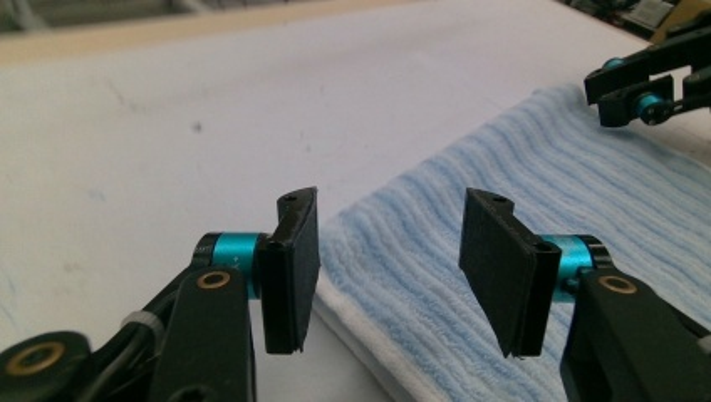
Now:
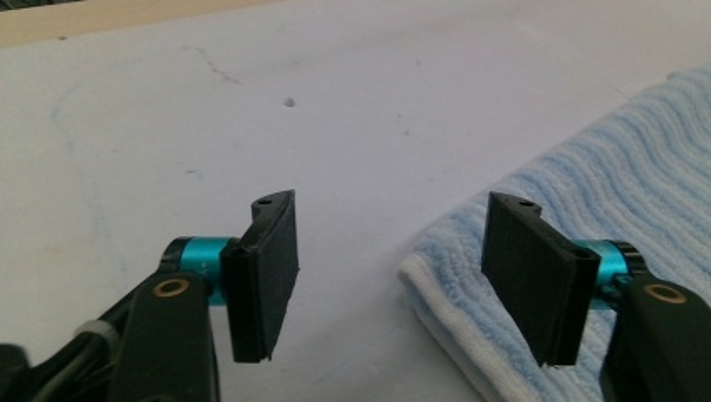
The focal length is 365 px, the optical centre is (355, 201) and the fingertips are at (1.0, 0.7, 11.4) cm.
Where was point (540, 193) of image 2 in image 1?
[418, 189]
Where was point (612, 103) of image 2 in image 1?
[489, 115]
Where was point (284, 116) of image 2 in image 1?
[190, 139]
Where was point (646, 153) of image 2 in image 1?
[512, 153]
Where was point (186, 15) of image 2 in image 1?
[97, 53]
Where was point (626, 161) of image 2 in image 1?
[494, 161]
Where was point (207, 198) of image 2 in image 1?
[109, 217]
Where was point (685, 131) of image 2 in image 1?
[544, 135]
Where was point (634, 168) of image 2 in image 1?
[502, 166]
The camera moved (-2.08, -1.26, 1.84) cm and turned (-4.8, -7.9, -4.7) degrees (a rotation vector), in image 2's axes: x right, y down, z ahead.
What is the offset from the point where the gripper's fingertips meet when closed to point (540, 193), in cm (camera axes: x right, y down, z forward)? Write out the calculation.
In image 1: (418, 189)
Lens distortion: small
Without the rotation = (418, 189) rotated by (4.8, 7.9, 4.7) degrees = (474, 165)
Shift in x = 474 − 540 = -66 px
Pixels from centre = 474 − 355 = 119 px
Depth = (focal length × move right − pixels from centre × move ahead) / shift = (365 × (-2.08) − 119 × 1.84) / (-66) = (-759.2 − 218.96) / (-66) = -978.16 / (-66) = 14.8 cm
Right of the camera = (x − centre x) × depth / focal length = (540 − 355) × 14.8 / 365 = 7.5 cm
Down from the camera = (y − centre y) × depth / focal length = (193 − 201) × 14.8 / 365 = -0.3 cm
From the fingertips = (right, down, depth) − fingertips = (7.5, -0.3, 14.8) − (1.0, 0.7, 11.4) = (6.5, -1.0, 3.4) cm
Between the fingers? no
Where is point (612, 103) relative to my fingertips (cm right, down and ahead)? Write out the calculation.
In image 1: (489, 115)
Lens distortion: small
Without the rotation = (489, 115) rotated by (4.8, 7.9, 4.7) degrees = (562, 90)
Shift in x = 562 − 612 = -50 px
Pixels from centre = 562 − 355 = 207 px
Depth = (focal length × move right − pixels from centre × move ahead) / shift = (365 × (-2.08) − 207 × 1.84) / (-50) = (-759.2 − 380.88) / (-50) = -1140.08 / (-50) = 22.8 cm
Right of the camera ≈ 16.2 cm
Down from the camera ≈ -6.2 cm
From the fingertips = (right, down, depth) − fingertips = (16.2, -6.2, 22.8) − (1.0, 0.7, 11.4) = (15.2, -6.9, 11.4) cm
Between the fingers? no
